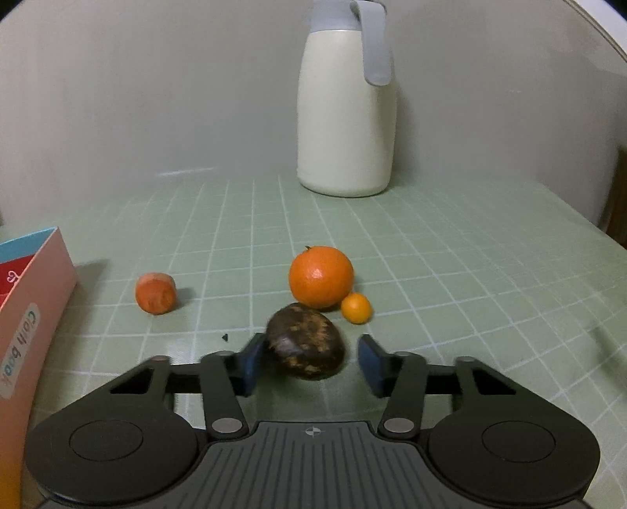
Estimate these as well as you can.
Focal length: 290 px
The range offset of the surface at x=493, y=323 beyond the dark brown spotted fruit at x=307, y=342 is 4.2 cm.
Measured in 3D, the distance from the reddish-orange fruit at x=155, y=293 to the small orange kumquat at x=356, y=308 is 13.3 cm.
When the surface at x=352, y=57 and the small orange kumquat at x=356, y=308 are compared by distance to the camera, the closer is the small orange kumquat at x=356, y=308.
The surface at x=375, y=273 lies at roughly 23.3 cm from the camera.
The distance separating the dark brown spotted fruit at x=307, y=342 and the surface at x=267, y=42 is roughly 42.9 cm.
Of the surface at x=188, y=296 and the reddish-orange fruit at x=155, y=293, the shallower in depth is the reddish-orange fruit at x=155, y=293.
Out of the surface at x=174, y=207 and the surface at x=277, y=397, the one further from the camera is the surface at x=174, y=207.
The camera sees the surface at x=267, y=42 at a depth of 33.6 cm.
